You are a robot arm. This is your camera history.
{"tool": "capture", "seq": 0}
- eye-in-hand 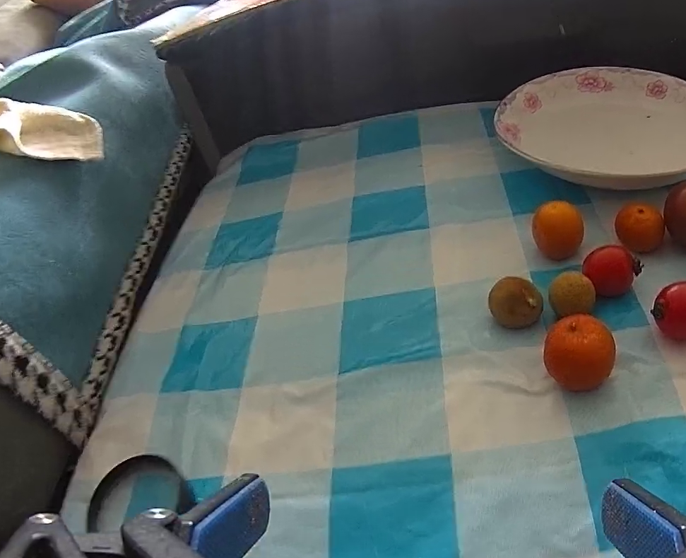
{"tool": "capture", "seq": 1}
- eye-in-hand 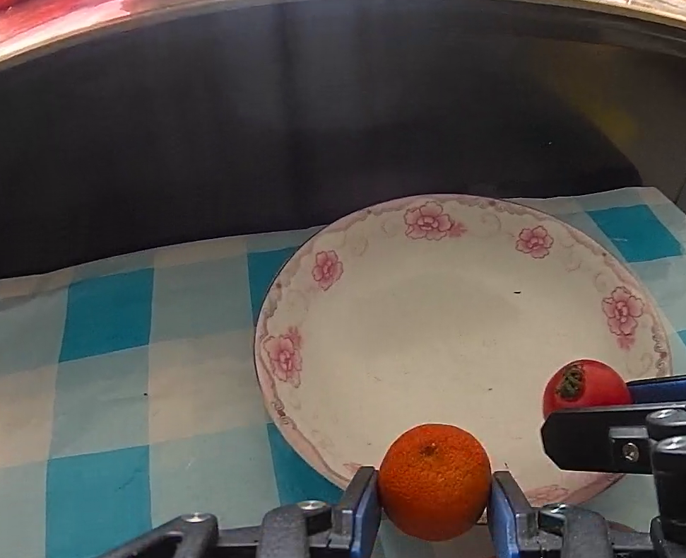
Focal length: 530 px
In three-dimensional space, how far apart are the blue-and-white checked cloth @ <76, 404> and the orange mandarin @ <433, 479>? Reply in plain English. It's about 19.0cm.
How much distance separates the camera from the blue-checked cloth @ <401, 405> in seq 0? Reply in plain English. Estimated at 24.7cm.
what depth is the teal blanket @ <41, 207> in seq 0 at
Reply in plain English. It's 29.2cm away.
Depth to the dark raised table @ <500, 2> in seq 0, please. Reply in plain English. Estimated at 40.0cm.
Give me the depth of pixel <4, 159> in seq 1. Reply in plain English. It's roughly 24.2cm from the lens.
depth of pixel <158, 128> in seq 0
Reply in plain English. Around 44.5cm.
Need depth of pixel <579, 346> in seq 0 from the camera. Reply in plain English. I'd estimate 21.3cm.
